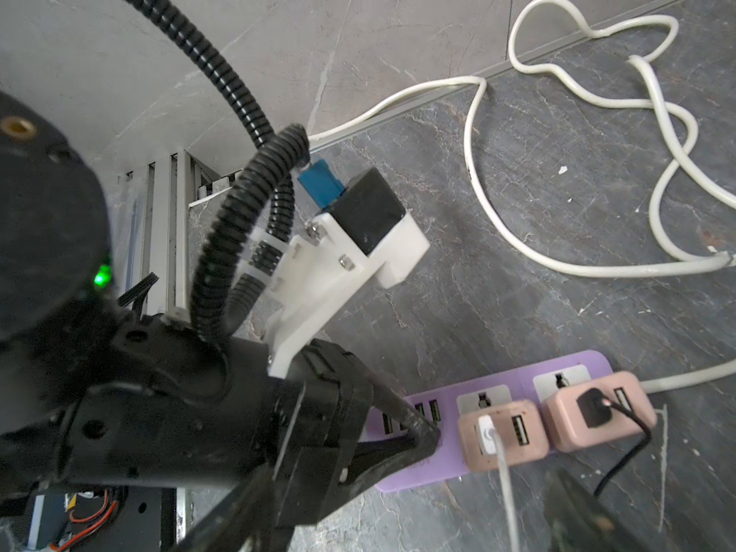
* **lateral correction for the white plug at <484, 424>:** Right
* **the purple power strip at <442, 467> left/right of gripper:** Right
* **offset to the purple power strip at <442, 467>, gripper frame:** Right 1.6 cm / down 8.5 cm / forward 6.9 cm
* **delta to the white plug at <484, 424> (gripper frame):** Right 3.2 cm / down 3.0 cm / forward 4.8 cm
